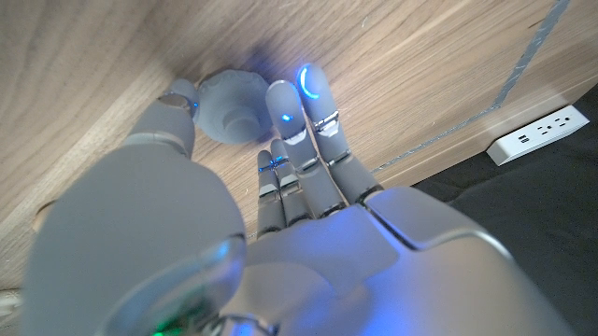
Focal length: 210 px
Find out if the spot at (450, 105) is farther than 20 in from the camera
Nope
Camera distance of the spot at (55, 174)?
It's 161 mm away.
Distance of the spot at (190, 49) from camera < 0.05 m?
Nope
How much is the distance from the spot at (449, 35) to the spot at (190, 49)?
About 197 mm, straight-line.
